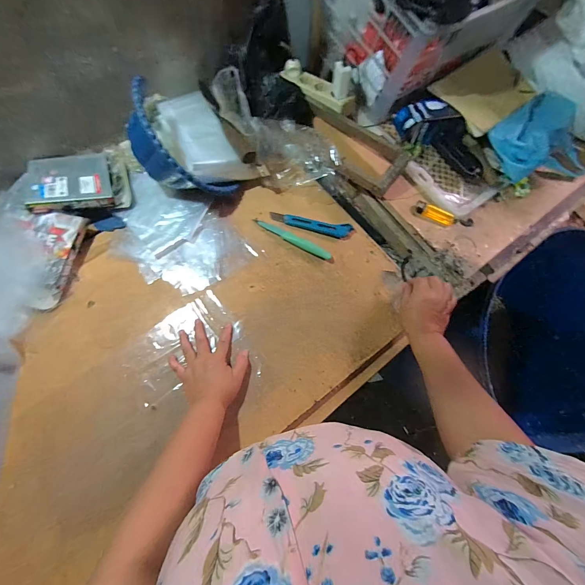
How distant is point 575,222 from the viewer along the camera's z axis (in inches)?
69.45

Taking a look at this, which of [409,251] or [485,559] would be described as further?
[409,251]

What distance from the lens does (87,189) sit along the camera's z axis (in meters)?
0.535

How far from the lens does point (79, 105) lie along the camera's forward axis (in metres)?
0.518

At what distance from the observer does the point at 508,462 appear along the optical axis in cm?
28.7

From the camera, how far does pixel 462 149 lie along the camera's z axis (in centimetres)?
65.5

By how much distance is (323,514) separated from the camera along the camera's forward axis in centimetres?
21.3

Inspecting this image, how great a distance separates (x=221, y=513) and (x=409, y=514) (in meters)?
0.144

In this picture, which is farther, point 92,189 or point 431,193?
point 431,193

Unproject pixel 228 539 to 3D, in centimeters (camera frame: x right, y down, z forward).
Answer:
(-4.8, 18.1, 20.4)

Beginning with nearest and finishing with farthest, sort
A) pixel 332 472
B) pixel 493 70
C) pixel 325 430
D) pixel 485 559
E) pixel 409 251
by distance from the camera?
pixel 485 559 → pixel 332 472 → pixel 325 430 → pixel 409 251 → pixel 493 70

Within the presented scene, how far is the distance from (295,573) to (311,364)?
322mm

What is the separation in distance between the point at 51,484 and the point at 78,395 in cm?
12.4

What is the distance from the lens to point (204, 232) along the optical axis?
572mm

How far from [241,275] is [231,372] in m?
0.185

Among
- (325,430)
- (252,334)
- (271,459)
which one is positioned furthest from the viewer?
(252,334)

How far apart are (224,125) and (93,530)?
71.9 centimetres

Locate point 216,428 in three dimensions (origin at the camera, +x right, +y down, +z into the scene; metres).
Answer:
(-0.108, 0.192, 0.395)

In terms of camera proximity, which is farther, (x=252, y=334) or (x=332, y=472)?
(x=252, y=334)

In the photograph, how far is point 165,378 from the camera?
0.472 meters

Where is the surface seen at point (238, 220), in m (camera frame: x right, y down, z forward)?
(-0.113, -0.145, 0.587)

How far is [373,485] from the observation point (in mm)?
223

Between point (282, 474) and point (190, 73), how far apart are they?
751 mm
